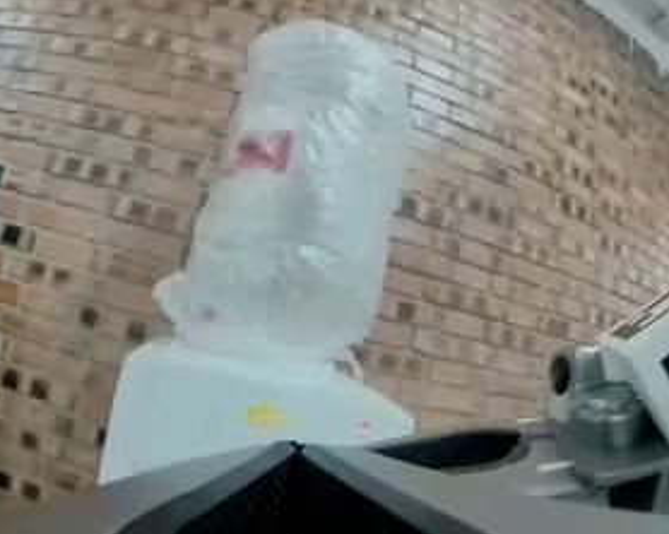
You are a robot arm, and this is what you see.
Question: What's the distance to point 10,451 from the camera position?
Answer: 53.7 cm

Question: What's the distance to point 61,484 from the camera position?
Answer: 55.9 cm

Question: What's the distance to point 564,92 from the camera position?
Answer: 105.1 cm

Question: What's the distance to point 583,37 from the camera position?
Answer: 114.9 cm

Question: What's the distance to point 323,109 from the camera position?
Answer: 40.5 cm

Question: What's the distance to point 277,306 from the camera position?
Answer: 38.7 cm

